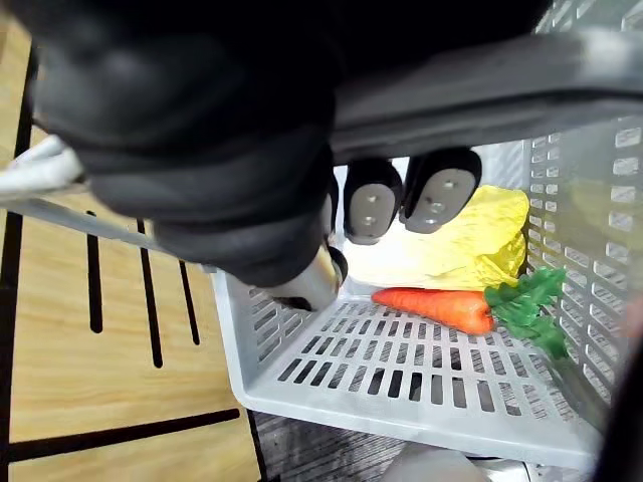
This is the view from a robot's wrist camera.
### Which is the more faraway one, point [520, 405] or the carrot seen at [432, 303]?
carrot seen at [432, 303]

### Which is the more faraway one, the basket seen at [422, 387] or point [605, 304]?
basket seen at [422, 387]

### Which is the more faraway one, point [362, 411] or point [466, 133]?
point [362, 411]

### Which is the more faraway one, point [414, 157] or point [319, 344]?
point [319, 344]

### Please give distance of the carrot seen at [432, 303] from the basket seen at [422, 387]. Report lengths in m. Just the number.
0.087

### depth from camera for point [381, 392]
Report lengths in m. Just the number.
0.237

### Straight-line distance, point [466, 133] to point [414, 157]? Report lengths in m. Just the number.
0.021

